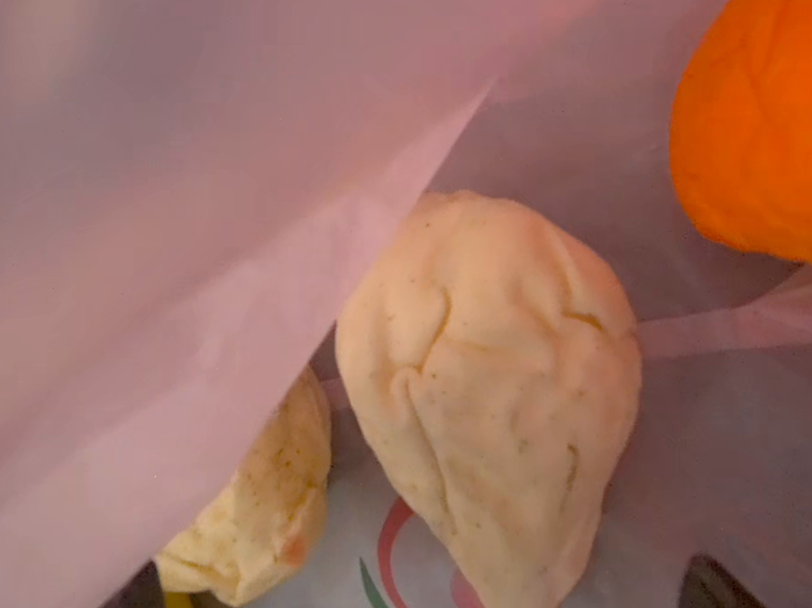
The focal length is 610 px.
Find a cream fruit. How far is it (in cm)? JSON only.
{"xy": [491, 401], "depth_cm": 11.5}
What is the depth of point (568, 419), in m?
0.11
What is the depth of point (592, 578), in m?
0.14
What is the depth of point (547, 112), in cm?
18.6
